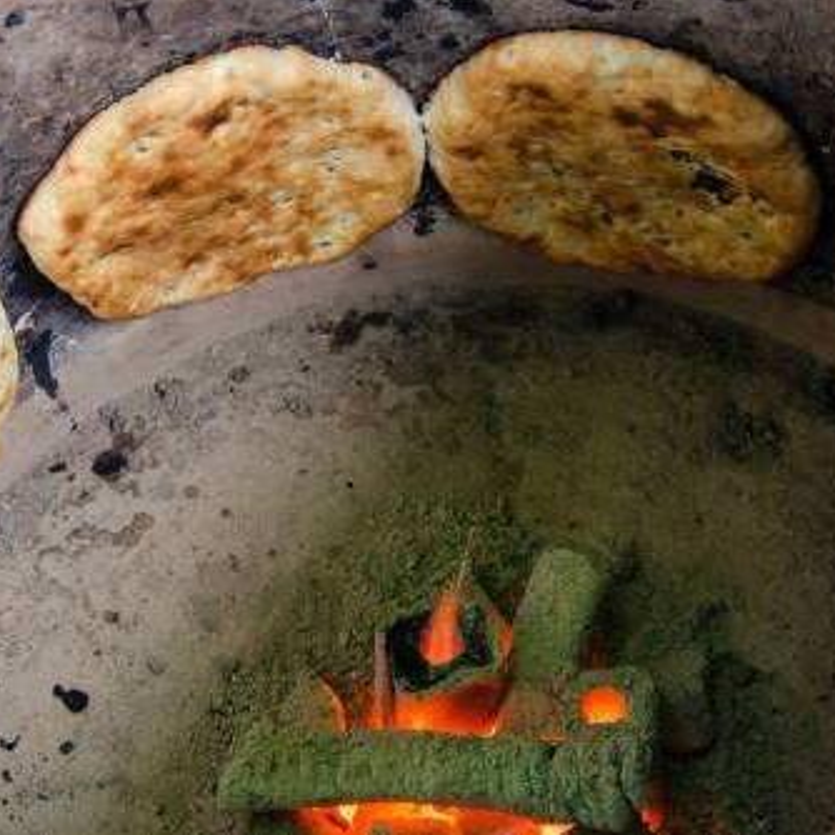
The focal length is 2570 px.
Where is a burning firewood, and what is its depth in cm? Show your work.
Location: (551, 641)
Opposite edges: (526, 733), (571, 551)
Span in the image = sqrt((571 - 526)^2 + (733 - 551)^2) = 187 px
Physical span: about 11.9 cm
Depth = focal length * physical span / span in the image = 2570 * 11.9 / 187 = 163.5 cm
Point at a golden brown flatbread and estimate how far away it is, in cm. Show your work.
Location: (223, 178)
Opposite edges: (23, 243), (413, 113)
Span in the image = sqrt((413 - 23)^2 + (243 - 113)^2) = 411 px
Physical span: about 26.1 cm
Depth = focal length * physical span / span in the image = 2570 * 26.1 / 411 = 163.2 cm
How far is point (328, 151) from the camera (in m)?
1.67
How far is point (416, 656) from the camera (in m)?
1.67
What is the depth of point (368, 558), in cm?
173.6
